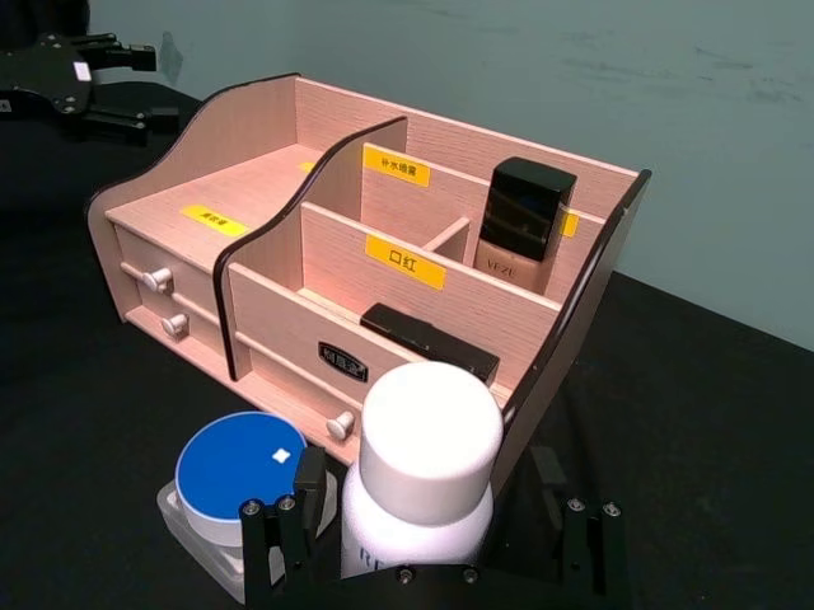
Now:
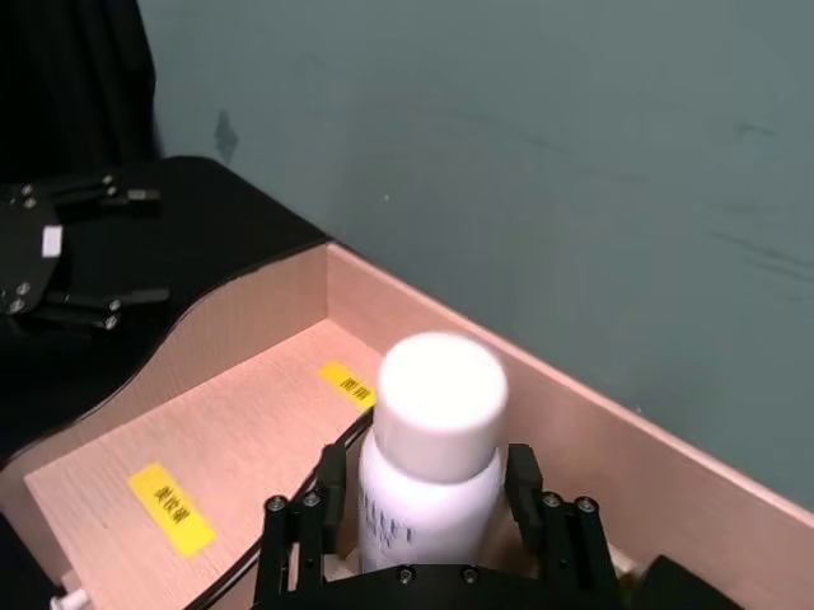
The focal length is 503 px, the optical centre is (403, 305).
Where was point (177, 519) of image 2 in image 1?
[220, 223]
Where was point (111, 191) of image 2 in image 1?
[115, 44]
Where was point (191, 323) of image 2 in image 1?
[207, 117]
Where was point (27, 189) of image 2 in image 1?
[52, 37]
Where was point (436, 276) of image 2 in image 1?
hidden
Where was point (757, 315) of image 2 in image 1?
[597, 116]
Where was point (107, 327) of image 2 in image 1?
[138, 128]
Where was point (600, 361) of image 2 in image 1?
hidden
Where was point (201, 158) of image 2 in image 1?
[148, 82]
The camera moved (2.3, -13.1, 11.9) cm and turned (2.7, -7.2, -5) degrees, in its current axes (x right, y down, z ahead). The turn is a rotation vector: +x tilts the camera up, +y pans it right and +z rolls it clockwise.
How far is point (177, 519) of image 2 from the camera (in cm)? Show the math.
Same point in image 1: (220, 223)
Lens distortion: small
Without the rotation = (220, 223) rotated by (-2.7, 7.2, 5) degrees = (296, 237)
Shift in y = 237 - 519 = -282 px
Pixels from centre = 237 - 305 = -68 px
Depth = (focal length · move down - pixels from centre · move ahead) / shift = (503 · (-13.1) - (-68) · 11.9) / (-282) = (-6589.3 - (-809.2)) / (-282) = -5780.1 / (-282) = 20.5 cm
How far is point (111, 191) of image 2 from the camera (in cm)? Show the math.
Same point in image 1: (115, 44)
Lens distortion: small
Without the rotation = (115, 44) rotated by (-2.7, 7.2, 5) degrees = (219, 68)
Shift in y = 68 - 191 = -123 px
Pixels from centre = 68 - 305 = -237 px
Depth = (focal length · move down - pixels from centre · move ahead) / shift = (503 · (-13.1) - (-237) · 11.9) / (-123) = (-6589.3 - (-2820.3)) / (-123) = -3769 / (-123) = 30.6 cm
